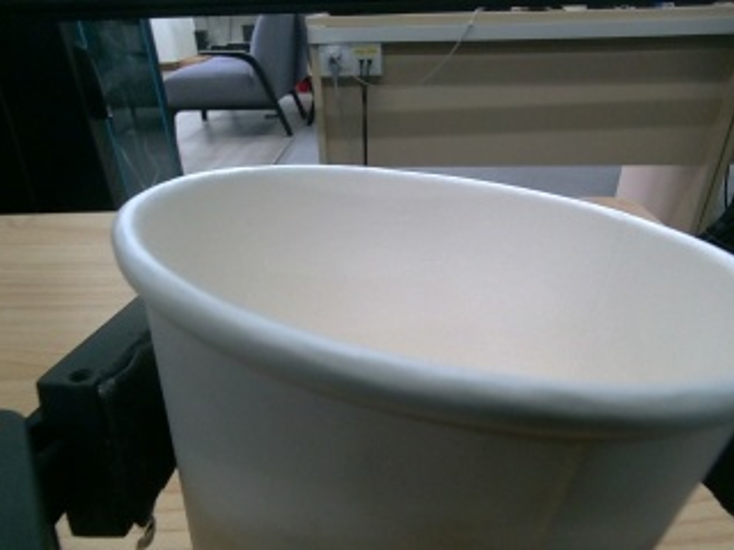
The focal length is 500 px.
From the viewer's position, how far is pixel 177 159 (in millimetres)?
2160

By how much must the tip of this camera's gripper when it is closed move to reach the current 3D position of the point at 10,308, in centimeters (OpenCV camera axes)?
(-20.7, 1.2, 16.3)

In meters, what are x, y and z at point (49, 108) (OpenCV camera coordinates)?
(-0.836, -0.438, 1.319)

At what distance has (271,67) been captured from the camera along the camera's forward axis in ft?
10.472

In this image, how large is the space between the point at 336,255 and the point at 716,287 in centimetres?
6.8

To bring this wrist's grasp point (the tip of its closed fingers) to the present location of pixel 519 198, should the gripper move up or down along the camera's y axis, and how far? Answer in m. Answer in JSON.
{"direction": "up", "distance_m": 0.023}

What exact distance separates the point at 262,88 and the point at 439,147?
6.495 ft

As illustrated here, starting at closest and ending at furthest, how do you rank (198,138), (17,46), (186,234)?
(186,234)
(17,46)
(198,138)

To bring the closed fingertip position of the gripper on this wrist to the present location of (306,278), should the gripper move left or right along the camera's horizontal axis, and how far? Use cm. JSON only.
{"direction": "left", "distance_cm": 2.4}

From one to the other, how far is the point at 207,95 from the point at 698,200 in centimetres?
269.5

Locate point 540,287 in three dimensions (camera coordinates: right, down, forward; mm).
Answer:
(36, 3, 104)

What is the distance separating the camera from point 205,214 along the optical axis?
0.272 ft

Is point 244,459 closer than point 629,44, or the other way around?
point 244,459

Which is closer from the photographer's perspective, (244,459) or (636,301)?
(244,459)

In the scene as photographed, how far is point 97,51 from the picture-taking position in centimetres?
149.0

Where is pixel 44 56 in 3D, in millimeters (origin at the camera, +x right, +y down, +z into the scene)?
(-814, -554, 1265)

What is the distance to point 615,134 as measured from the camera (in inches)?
57.51

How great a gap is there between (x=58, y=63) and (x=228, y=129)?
7.291ft

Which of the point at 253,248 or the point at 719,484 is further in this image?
the point at 253,248

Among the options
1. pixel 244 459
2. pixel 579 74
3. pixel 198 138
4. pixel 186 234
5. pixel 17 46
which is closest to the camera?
pixel 244 459

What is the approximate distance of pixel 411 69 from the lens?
1382mm

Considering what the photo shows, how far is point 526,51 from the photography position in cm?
135.4

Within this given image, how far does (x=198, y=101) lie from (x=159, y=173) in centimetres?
135.1

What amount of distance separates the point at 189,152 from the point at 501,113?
6.966 ft

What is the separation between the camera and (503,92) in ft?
4.622

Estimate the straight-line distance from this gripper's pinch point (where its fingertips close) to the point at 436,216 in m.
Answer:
0.021

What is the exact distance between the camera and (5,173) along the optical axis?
52.04 inches
